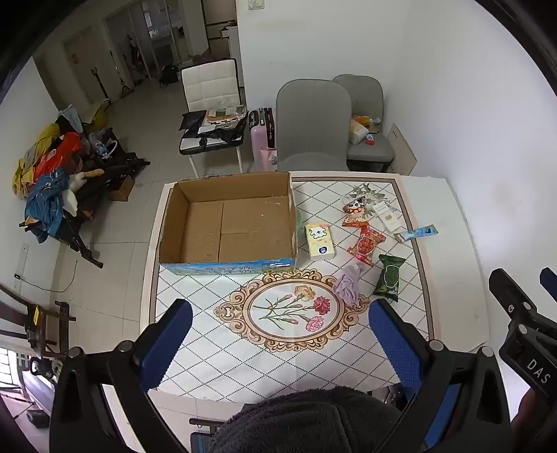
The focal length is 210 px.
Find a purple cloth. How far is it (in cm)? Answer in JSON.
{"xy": [345, 286], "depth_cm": 50.3}
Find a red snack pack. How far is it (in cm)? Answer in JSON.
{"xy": [370, 236], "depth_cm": 57.2}
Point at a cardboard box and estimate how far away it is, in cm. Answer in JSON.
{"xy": [115, 195], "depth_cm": 151.6}
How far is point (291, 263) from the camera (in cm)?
47.9
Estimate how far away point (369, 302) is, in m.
0.519
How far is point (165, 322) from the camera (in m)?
0.087
